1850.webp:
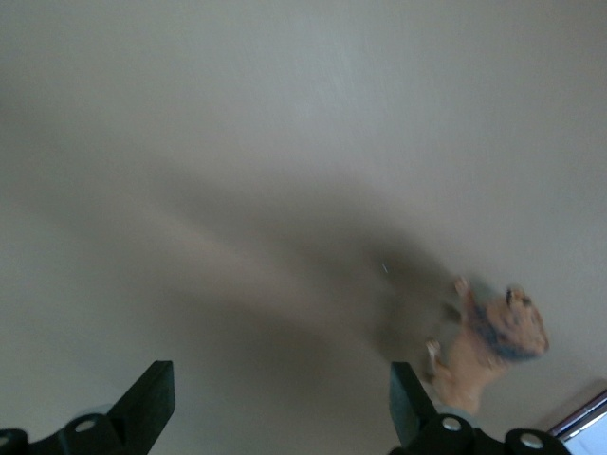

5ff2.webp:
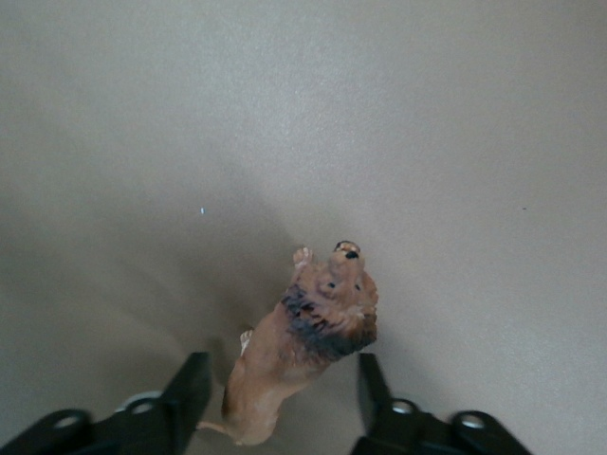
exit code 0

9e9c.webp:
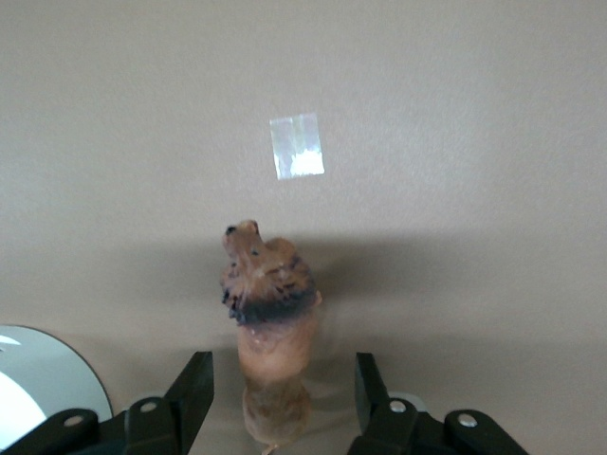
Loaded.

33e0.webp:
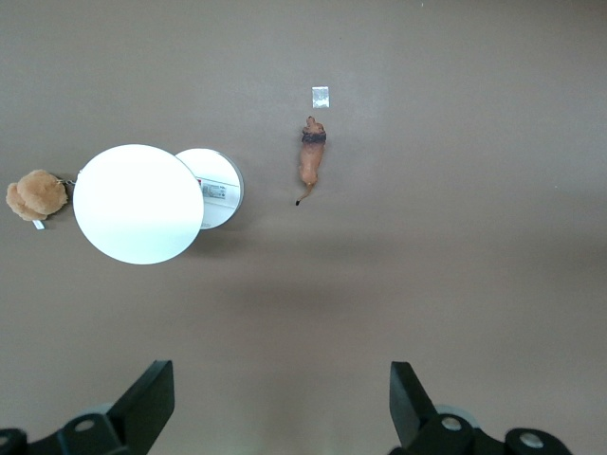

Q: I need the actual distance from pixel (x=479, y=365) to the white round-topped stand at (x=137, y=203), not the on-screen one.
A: 60.8 cm
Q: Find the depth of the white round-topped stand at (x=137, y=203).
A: 35.0 cm
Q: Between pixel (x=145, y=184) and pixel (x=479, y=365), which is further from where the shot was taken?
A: pixel (x=479, y=365)
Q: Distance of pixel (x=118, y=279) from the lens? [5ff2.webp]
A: 18.3 cm
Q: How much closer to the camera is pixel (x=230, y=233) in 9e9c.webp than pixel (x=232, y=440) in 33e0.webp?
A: 53.1 cm
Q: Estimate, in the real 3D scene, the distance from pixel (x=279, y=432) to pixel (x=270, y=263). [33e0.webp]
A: 31.5 cm
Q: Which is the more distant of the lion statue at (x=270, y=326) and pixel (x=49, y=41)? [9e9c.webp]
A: pixel (x=49, y=41)
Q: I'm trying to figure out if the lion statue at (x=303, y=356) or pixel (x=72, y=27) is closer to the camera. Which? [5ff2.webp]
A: the lion statue at (x=303, y=356)
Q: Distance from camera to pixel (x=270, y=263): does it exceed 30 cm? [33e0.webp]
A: yep
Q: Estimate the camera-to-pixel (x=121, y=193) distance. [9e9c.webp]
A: 18.8 cm
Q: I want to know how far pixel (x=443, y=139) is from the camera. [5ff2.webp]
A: 18.1 cm
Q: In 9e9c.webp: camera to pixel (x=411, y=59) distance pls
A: 17.3 cm
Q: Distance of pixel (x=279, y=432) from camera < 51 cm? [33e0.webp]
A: nope
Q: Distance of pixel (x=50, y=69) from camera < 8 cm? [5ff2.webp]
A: nope
